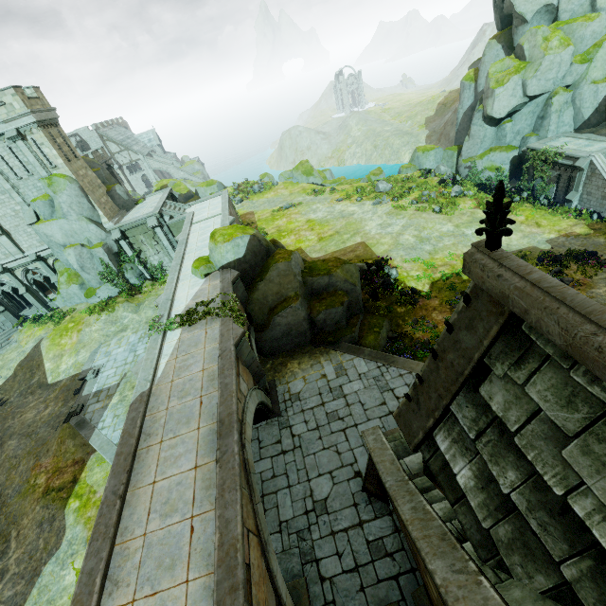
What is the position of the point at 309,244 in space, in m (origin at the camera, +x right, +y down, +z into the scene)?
(0.57, -5.36, 27.88)

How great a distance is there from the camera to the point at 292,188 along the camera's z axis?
41688 mm

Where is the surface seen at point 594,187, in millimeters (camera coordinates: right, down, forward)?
(20735, -8193, 21578)

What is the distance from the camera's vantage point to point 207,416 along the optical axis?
10.3m

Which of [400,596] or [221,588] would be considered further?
[400,596]

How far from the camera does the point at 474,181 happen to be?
29.9 metres

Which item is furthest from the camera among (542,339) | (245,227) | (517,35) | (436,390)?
(517,35)

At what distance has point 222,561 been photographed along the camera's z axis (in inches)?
267

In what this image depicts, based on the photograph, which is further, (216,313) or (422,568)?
(216,313)

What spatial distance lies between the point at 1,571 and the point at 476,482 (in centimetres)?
2192

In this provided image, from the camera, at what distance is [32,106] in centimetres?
2288

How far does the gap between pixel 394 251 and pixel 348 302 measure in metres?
7.36

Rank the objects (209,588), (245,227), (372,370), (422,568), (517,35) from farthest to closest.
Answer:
(517,35) > (245,227) > (372,370) > (422,568) > (209,588)

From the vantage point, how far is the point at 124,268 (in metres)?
28.8

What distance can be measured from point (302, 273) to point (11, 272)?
28972 mm

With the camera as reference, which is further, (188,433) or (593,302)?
(188,433)

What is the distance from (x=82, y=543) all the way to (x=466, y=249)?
28300 millimetres

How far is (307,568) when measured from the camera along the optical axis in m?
10.3

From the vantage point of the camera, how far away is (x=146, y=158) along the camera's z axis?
207 ft

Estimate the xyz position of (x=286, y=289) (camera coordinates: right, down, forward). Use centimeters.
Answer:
(-95, -79, 1734)

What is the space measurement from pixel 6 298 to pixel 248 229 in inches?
1130

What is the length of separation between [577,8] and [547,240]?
18533 millimetres

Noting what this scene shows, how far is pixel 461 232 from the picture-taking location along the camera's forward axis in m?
23.8
